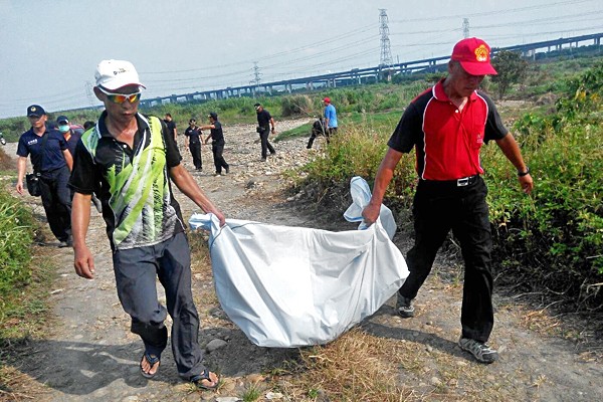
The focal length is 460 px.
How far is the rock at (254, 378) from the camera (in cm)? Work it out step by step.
Opposite edges: (246, 378), (264, 378)
Real size ≈ 10.4 cm
Size in pixels = 264 − 246 = 18 px
Depth = focal length × real size / size in pixels = 460 × 10.4 / 18 = 265.8 cm
